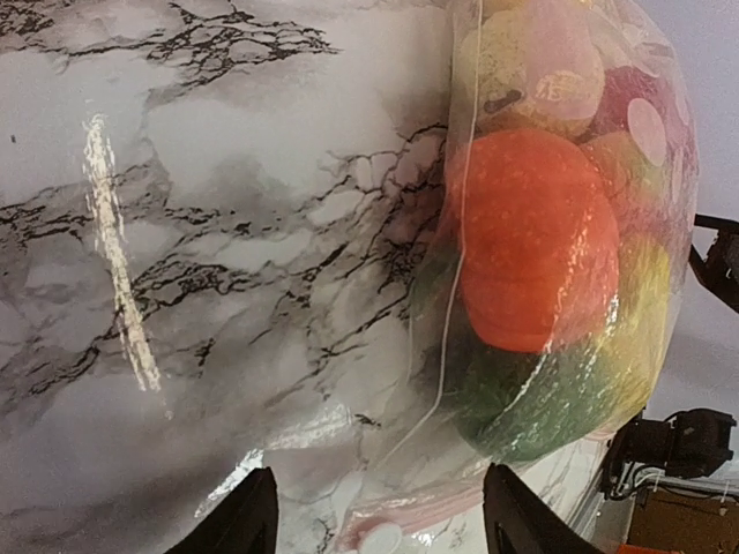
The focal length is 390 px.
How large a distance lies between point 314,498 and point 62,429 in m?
0.083

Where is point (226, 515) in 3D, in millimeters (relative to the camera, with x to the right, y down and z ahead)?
(-31, 47, 67)

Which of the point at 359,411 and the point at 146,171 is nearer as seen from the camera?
the point at 146,171

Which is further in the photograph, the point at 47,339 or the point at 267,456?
the point at 267,456

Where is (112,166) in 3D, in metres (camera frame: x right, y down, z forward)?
(-0.066, -0.030, 0.080)

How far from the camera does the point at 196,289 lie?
9.6 cm

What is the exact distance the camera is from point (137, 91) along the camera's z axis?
8.2 cm

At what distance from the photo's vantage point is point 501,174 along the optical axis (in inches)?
4.39

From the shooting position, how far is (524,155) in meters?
0.110

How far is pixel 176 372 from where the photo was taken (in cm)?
9.2

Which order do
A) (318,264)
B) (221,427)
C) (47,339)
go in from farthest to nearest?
(318,264) → (221,427) → (47,339)

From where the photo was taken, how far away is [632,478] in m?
0.424

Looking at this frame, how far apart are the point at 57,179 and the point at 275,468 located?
0.336ft

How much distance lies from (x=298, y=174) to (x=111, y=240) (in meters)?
0.060

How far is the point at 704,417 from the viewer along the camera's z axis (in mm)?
355

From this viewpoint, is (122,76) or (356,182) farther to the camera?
(356,182)

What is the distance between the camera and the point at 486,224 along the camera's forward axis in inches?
4.44

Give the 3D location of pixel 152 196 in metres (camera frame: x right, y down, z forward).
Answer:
(-0.058, -0.023, 0.088)

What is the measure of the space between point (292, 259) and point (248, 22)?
8.1 centimetres

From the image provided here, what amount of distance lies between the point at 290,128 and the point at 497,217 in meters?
0.070

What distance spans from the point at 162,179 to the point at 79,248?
2.8 centimetres

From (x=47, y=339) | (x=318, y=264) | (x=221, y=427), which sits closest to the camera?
(x=47, y=339)

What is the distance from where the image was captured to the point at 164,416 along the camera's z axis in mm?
89
